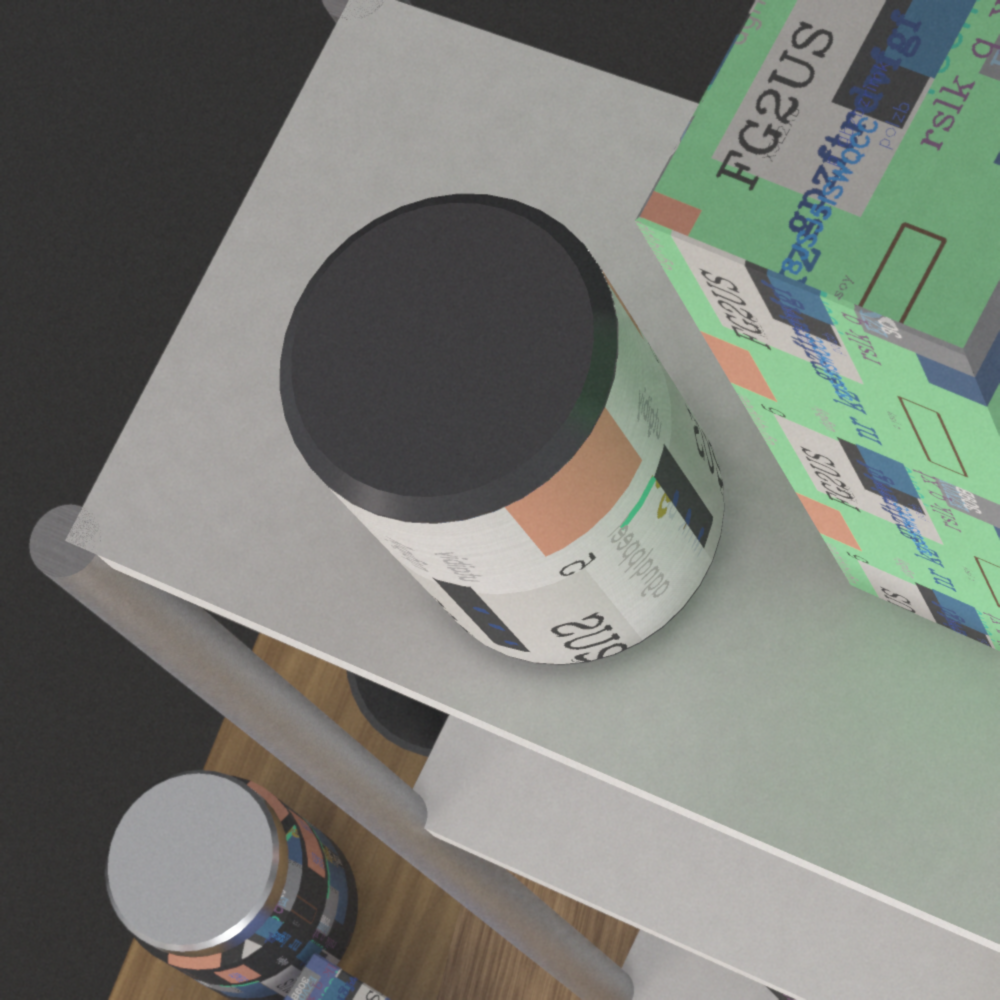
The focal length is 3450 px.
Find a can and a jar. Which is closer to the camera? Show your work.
Can: pixel (503, 427), depth ~ 70.9 cm
Jar: pixel (229, 884), depth ~ 131.8 cm
Depths: 70.9 < 131.8
Closer: can
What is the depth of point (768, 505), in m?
0.806
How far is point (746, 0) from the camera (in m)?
2.248
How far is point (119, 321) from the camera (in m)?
2.298
